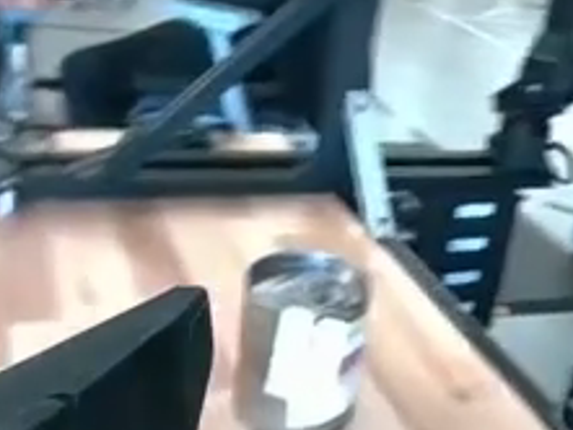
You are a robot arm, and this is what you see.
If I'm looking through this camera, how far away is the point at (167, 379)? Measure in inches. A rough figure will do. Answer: Approx. 4 inches.
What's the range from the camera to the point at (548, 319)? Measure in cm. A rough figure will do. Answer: Approx. 262 centimetres.
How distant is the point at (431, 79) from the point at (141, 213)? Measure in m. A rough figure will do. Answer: Approx. 3.76 metres.
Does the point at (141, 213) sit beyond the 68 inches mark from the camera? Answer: No.
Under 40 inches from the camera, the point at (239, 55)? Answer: Yes.
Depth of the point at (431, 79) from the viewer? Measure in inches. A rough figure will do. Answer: Approx. 173 inches.
